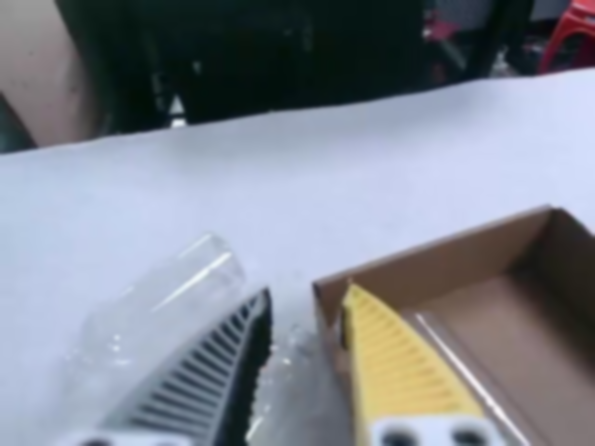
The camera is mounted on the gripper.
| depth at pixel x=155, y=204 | 348 mm |
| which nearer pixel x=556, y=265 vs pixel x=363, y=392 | Pixel x=363, y=392 |
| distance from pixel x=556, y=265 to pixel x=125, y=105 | 1429 mm |
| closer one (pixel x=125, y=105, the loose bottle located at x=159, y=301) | The loose bottle located at x=159, y=301 |
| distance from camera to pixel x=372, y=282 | 237 mm |
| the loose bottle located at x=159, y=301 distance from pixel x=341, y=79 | 401 mm |
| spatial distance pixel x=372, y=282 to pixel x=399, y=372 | 150 mm |
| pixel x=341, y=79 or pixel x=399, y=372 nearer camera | Pixel x=399, y=372 |
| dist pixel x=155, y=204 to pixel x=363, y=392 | 300 mm |
